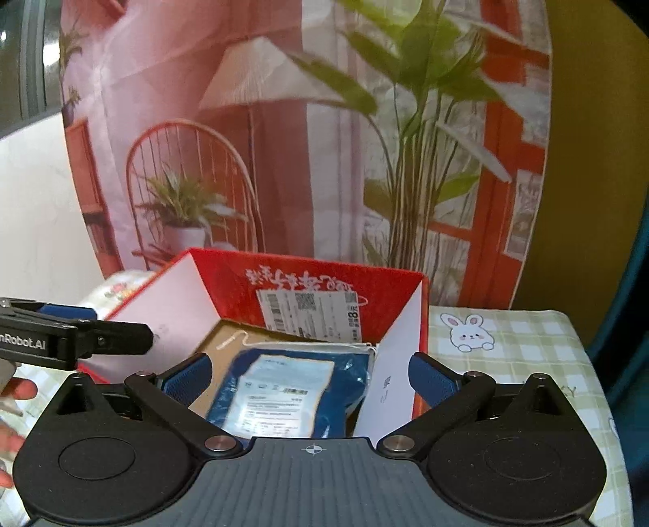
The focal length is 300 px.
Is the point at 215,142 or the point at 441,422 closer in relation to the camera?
the point at 441,422

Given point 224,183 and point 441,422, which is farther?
point 224,183

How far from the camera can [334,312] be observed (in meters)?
0.366

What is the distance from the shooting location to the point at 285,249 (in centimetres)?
61.5

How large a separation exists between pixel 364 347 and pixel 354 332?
0.022 m

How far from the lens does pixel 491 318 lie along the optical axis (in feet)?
1.440

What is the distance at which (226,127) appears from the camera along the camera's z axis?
1.671 feet

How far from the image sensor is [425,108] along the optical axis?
380mm

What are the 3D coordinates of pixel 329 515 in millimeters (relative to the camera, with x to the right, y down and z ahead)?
(3, 37, 38)

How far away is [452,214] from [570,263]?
0.840 feet

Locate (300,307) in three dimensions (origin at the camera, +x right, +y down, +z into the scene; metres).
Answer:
(-0.016, 0.031, 0.378)

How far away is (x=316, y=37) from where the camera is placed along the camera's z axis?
367mm

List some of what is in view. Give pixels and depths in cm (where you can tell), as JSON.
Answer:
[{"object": "white label", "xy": [288, 393]}, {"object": "open red cardboard box", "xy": [307, 283], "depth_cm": 35.9}, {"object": "green checked cloth", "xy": [527, 348], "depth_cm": 36.5}]

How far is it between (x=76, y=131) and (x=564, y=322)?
1326mm

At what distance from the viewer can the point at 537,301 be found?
46.0 cm

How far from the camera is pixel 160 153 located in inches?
23.28

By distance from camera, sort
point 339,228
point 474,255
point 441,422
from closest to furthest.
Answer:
point 441,422, point 474,255, point 339,228

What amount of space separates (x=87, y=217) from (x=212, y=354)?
83.8 cm
